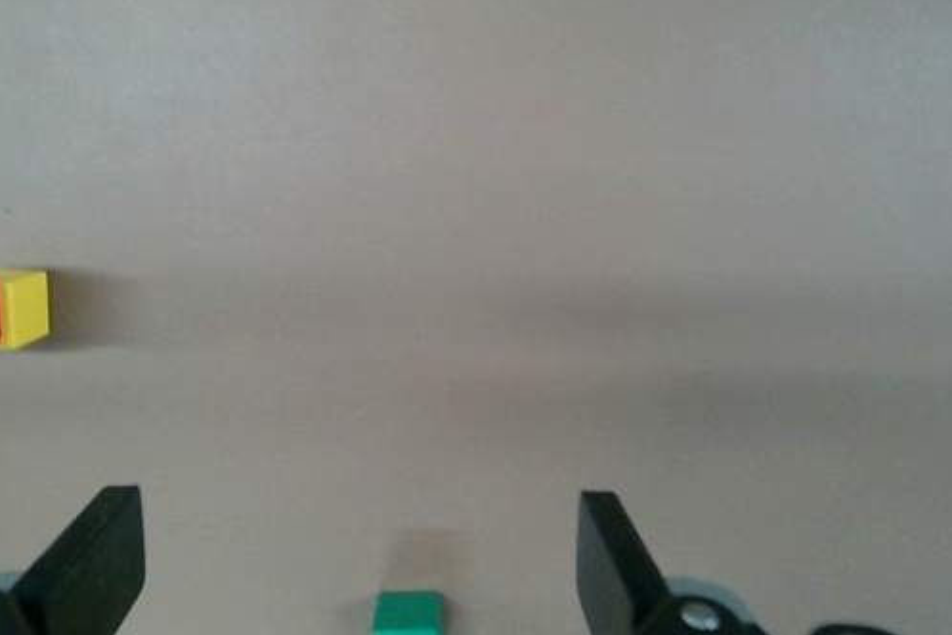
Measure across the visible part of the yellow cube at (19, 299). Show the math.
True span ≈ 5.6 cm
Endpoints: (19, 270), (19, 347)
Span in the image = 347 - 270 = 77 px
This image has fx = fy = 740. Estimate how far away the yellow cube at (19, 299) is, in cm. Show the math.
Depth = focal length * true span / span in the image = 740 * 5.6 / 77 = 53.8 cm
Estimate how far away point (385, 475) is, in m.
0.572
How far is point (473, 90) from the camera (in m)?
0.535
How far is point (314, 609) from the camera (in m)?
0.588
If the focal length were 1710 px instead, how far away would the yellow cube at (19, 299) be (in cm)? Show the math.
Depth = focal length * true span / span in the image = 1710 * 5.6 / 77 = 124.4 cm
